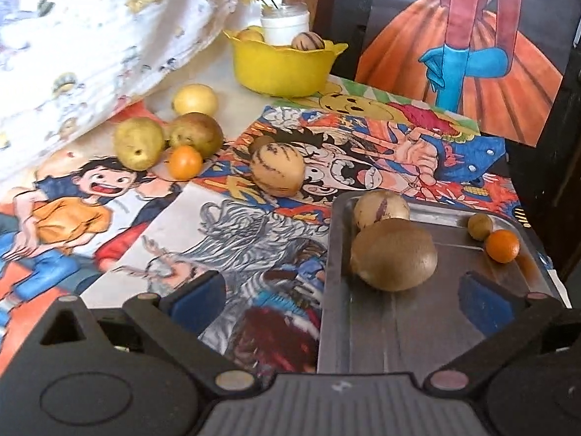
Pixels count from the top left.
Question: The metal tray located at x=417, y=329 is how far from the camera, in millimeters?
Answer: About 240 mm.

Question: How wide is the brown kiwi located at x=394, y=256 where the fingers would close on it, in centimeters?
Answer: About 6.5 cm.

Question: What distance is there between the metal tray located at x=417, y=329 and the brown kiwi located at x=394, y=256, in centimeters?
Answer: About 5.5 cm.

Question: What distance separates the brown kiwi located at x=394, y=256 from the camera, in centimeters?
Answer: About 25.5 cm.

